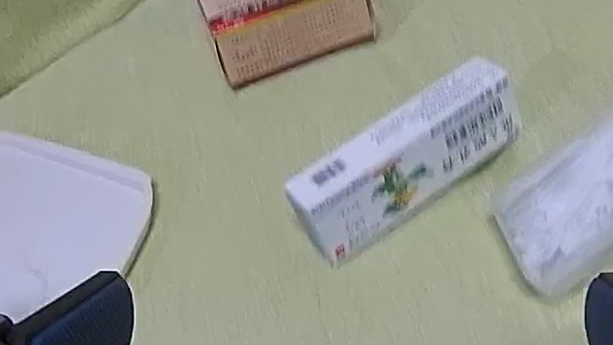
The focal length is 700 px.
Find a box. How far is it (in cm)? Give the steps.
Location: (459, 123)
Opposite edges: (383, 118), (436, 195)
Size in the image = sqrt((436 - 383)**2 + (195 - 118)**2) = 93 px
Physical size ~ 4.7 cm
Depth = focal length * physical size / size in the image = 700 * 4.7 / 93 = 35.4 cm
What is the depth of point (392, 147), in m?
0.334
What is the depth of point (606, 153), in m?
0.306
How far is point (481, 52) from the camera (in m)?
0.426
